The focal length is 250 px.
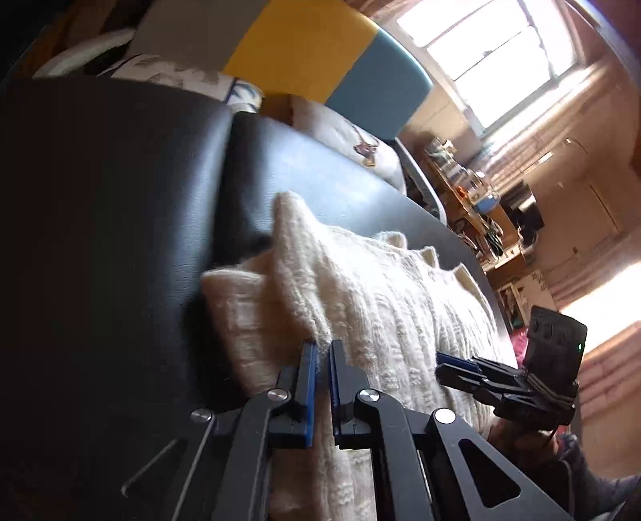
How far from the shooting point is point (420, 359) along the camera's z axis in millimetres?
176

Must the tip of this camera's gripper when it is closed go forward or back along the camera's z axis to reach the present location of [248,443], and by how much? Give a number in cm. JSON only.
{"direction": "back", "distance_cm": 7.4}

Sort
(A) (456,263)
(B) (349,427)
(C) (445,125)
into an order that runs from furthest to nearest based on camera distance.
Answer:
(C) (445,125) → (A) (456,263) → (B) (349,427)

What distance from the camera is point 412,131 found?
3.859ft

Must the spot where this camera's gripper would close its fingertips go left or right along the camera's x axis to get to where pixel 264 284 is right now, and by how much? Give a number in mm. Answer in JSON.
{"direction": "left", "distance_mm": 32}

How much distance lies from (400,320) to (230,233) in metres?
0.147

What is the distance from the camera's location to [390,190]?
0.459m

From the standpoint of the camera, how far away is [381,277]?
20.3 cm

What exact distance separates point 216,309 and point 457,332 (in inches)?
9.21

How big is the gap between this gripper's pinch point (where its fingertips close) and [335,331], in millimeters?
13

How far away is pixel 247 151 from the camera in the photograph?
9.48 inches

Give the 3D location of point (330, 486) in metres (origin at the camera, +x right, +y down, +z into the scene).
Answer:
(0.005, 0.101, 0.089)

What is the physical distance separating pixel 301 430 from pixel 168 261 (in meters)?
0.130

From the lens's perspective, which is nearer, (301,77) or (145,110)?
(145,110)

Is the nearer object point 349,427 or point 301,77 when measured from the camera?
point 349,427

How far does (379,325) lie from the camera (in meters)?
0.163

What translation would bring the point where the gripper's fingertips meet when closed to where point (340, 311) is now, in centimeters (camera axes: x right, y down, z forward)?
(1.2, -1.6, 1.4)

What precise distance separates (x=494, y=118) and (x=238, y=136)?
190.7 centimetres

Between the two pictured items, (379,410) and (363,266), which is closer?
(379,410)

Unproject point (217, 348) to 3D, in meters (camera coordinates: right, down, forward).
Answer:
(-0.061, 0.041, 0.135)

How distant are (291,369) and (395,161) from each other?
0.944 meters

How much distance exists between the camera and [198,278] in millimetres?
147

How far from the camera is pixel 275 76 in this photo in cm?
59.3

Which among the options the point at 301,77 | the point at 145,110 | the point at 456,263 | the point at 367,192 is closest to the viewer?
the point at 145,110

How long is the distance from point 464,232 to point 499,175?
52.8cm

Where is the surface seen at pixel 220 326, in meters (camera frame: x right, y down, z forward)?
(-0.055, 0.025, 0.127)

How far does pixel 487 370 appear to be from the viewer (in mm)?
206
